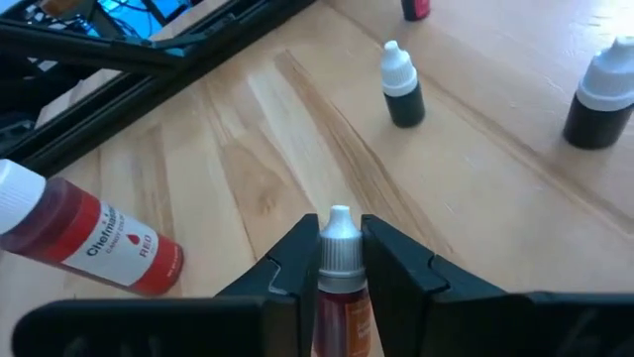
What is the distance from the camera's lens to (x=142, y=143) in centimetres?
28.7

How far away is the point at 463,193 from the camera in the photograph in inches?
5.81

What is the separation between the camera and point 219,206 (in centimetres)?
20.4

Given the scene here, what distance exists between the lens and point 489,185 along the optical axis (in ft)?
0.475

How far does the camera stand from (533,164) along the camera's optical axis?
0.467 feet

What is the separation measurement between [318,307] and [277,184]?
102 millimetres

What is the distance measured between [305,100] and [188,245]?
0.405ft

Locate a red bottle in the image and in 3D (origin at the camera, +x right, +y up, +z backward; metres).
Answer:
(89, 238), at (-0.099, -0.027, -0.141)

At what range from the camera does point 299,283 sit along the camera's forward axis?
62 mm

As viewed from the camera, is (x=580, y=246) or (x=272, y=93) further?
(x=272, y=93)

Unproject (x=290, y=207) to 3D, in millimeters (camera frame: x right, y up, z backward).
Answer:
(-13, -17, -182)

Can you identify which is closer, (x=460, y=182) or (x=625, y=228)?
(x=625, y=228)

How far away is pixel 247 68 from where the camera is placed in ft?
0.944

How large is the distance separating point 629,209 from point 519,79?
0.081 m

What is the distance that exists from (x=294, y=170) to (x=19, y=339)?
0.536 feet

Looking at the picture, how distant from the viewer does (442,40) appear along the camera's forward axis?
209 millimetres

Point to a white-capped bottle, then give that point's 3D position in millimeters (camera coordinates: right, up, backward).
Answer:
[338, 278], at (7, -30, -98)

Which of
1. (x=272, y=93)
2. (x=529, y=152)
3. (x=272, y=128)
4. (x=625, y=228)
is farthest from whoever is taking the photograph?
(x=272, y=93)

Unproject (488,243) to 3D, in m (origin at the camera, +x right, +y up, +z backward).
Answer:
(0.072, -0.027, -0.132)
